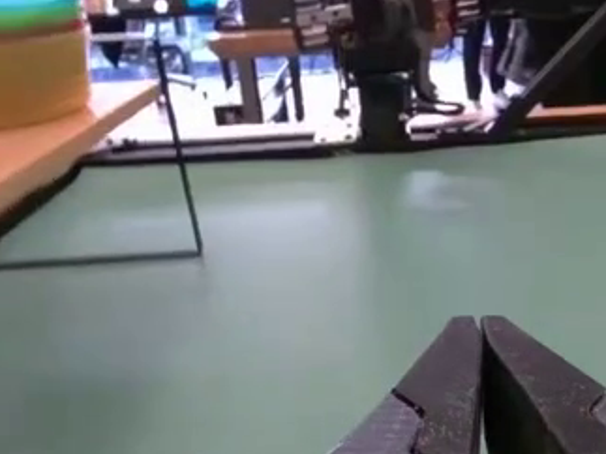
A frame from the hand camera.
Distance of the surface at (276, 4) from the lens? Use cm. Leave out the unit.
Answer:
248.0
Depth reading at the surface at (408, 349)? Use cm. Leave out the unit.
Answer:
37.1
Less than 30 cm between the lens and the surface at (10, 353)?
Answer:
No
Estimate the camera's range to the surface at (10, 184). Use cm. Leave out the unit.
Answer:
30.9
Farther one, the surface at (14, 381) or the surface at (379, 394)?
Answer:
surface at (14, 381)
Is the surface at (137, 293) at less than 40 cm from the camera?
Answer:
No
Determine the distance from the surface at (10, 353) to the surface at (10, 184). Use cm. Leave out the unit.
Answer:
17.1
